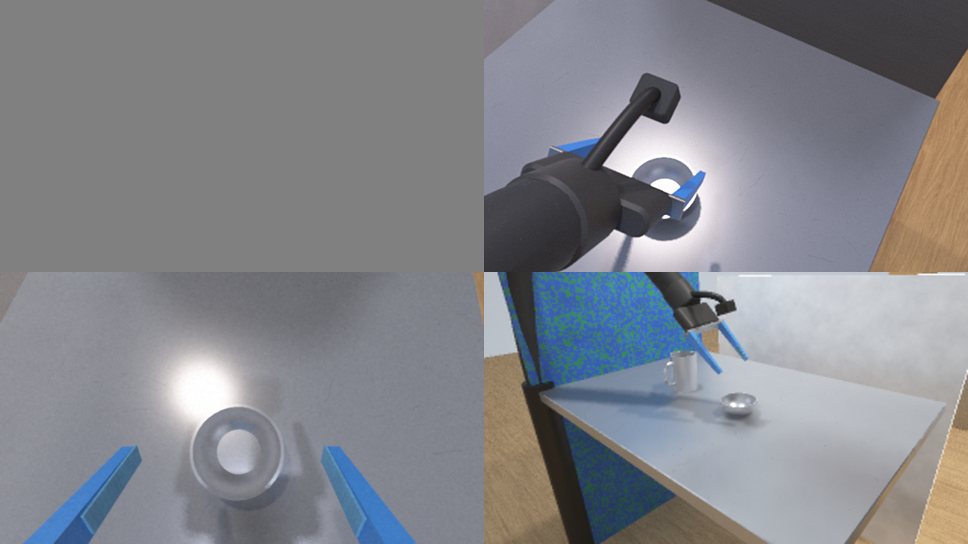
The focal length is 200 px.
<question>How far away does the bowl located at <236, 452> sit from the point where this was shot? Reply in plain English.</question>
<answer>Somewhere near 21.9 cm.</answer>
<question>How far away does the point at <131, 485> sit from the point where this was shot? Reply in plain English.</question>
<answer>Somewhere near 22.1 cm.</answer>
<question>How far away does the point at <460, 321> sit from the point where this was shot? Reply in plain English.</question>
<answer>Somewhere near 24.8 cm.</answer>
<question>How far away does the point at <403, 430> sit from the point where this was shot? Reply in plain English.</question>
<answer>Somewhere near 21.8 cm.</answer>
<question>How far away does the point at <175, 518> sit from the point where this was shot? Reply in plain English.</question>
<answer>Somewhere near 20.9 cm.</answer>
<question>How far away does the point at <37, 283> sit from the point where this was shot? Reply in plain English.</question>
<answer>Somewhere near 31.4 cm.</answer>
